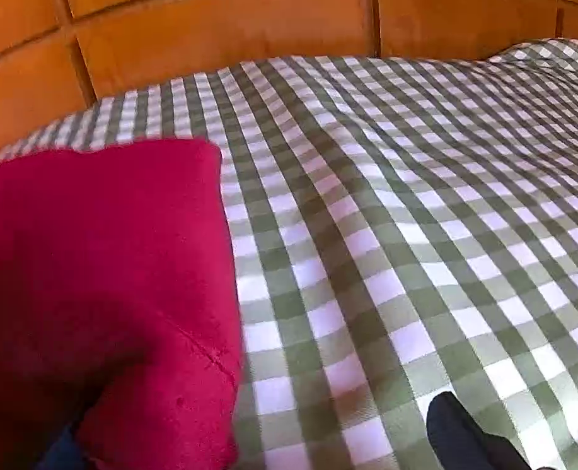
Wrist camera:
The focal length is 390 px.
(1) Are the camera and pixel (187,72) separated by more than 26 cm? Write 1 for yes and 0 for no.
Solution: 1
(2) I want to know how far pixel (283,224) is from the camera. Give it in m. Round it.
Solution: Roughly 0.21 m.
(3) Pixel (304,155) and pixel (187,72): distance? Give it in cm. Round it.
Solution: The distance is about 30 cm.
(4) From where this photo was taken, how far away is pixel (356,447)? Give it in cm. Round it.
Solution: That's 12 cm.
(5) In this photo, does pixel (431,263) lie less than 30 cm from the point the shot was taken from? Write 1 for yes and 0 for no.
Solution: 1
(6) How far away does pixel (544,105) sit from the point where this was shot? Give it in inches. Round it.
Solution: The depth is 14 in.
